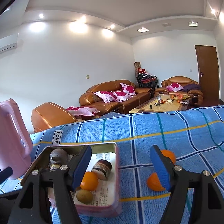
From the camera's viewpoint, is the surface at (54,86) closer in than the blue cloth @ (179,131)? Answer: no
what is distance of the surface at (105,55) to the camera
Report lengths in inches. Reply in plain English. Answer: The distance from the camera to the surface at (105,55) is 116.2 inches.
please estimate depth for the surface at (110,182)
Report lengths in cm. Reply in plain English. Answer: From the viewpoint of this photo, the surface at (110,182) is 16.8 centimeters away.
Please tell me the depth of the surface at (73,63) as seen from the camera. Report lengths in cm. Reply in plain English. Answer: The surface at (73,63) appears at a camera distance of 225.0 centimeters.
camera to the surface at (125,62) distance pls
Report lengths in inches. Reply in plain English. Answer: The distance from the camera to the surface at (125,62) is 144.5 inches.
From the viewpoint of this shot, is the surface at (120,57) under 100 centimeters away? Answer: no
